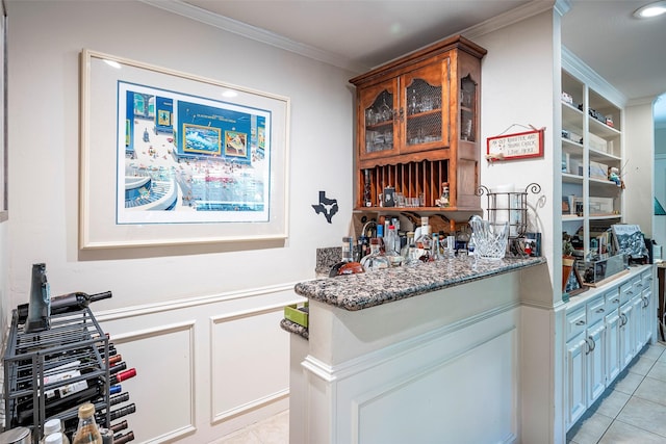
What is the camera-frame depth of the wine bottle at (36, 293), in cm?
119.2
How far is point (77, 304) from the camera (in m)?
1.414
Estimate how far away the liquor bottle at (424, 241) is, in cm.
228.1
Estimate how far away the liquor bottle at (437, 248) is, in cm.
221.6
